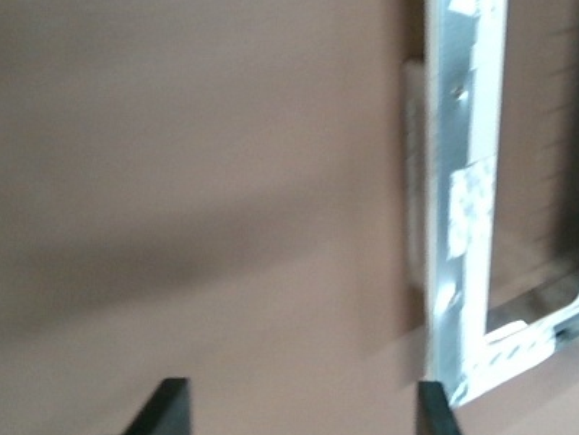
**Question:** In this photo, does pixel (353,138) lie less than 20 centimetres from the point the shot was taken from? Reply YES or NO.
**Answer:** NO.

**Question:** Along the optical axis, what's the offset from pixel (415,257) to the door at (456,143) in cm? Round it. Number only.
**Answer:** -7

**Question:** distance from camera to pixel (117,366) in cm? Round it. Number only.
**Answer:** 27

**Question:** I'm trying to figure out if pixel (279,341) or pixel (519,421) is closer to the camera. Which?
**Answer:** pixel (279,341)

